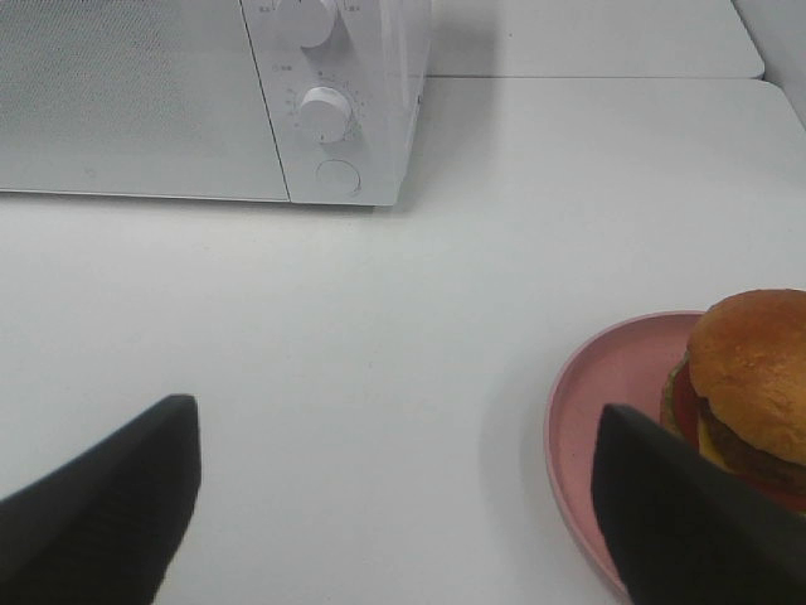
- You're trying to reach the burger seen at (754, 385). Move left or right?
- Confirmed: right.
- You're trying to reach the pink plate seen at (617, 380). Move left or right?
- Confirmed: right.
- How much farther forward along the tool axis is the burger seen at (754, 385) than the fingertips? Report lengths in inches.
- 4.7 inches ahead.
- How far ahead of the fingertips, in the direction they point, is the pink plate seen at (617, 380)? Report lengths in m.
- Something like 0.246 metres.
